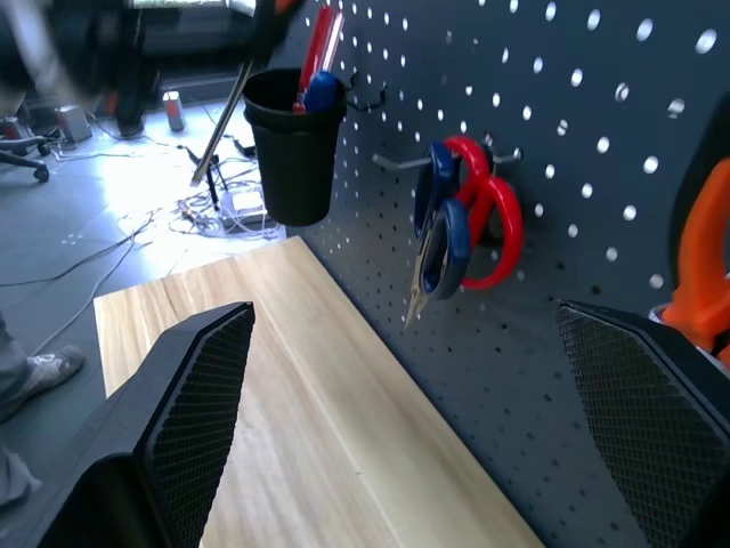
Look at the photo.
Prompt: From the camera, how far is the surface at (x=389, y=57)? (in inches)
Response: Around 12.8 in.

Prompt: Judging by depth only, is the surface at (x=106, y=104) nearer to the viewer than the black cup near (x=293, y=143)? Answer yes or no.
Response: yes

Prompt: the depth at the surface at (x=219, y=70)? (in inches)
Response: Depth: 10.2 in.

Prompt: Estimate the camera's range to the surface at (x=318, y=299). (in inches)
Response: It's 22.7 in away.

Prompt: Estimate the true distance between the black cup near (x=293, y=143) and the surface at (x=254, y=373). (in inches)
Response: roughly 10.2 in

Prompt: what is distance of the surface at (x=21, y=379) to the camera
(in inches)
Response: Depth: 44.1 in.

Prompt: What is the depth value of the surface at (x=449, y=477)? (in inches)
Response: Roughly 15.5 in from the viewpoint.

